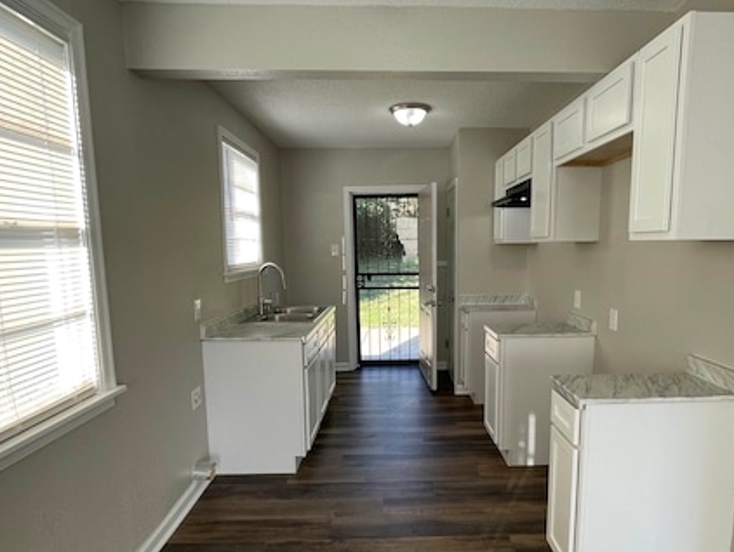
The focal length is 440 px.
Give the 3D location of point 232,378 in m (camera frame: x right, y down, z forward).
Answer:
(-0.84, 0.67, 2.88)

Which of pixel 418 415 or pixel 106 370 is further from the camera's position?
pixel 418 415

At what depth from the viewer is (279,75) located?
89.7 inches

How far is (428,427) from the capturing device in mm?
3469

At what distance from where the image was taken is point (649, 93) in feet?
5.25

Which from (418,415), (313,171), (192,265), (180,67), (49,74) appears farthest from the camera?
(313,171)

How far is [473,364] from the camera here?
3.89 m

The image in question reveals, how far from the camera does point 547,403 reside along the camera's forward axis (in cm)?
279

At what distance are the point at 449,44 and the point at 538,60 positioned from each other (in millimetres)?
437

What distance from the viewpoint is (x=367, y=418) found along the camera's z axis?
3.72m

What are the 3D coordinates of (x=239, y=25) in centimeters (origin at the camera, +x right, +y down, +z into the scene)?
(-57, -116, 220)

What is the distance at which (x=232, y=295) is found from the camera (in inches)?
134

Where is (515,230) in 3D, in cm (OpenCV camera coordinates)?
(129, -37, 364)

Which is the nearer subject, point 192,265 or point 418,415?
point 192,265

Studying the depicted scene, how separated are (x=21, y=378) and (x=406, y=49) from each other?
6.60 ft

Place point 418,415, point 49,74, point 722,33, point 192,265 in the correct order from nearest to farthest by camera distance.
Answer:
1. point 722,33
2. point 49,74
3. point 192,265
4. point 418,415

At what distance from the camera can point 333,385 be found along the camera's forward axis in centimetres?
418

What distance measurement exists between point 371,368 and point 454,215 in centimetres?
217

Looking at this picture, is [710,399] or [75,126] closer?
[710,399]

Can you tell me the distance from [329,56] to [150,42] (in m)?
0.83

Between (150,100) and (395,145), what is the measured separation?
2.90 metres

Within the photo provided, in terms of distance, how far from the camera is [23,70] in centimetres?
161

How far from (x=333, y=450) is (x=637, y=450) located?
2141 mm
